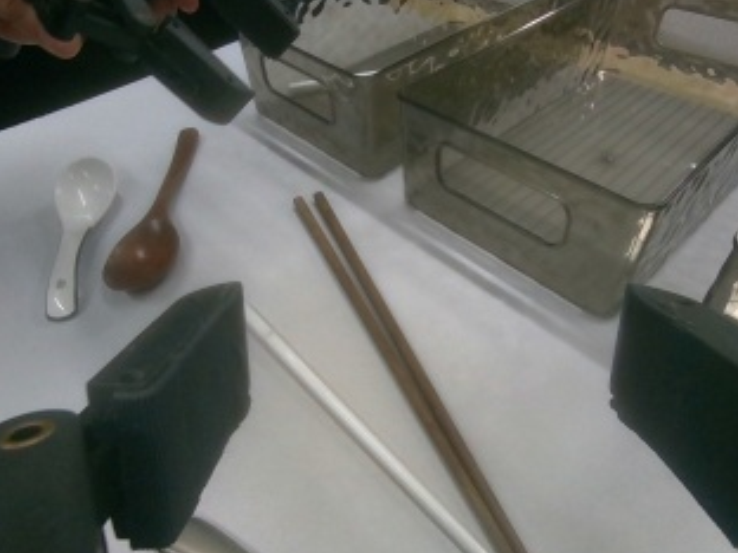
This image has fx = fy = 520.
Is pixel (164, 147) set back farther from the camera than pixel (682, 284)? Yes
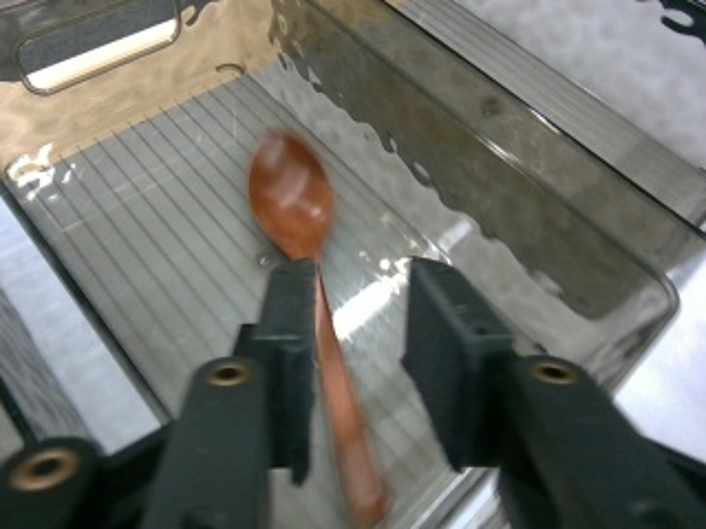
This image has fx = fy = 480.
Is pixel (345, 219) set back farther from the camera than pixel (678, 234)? Yes
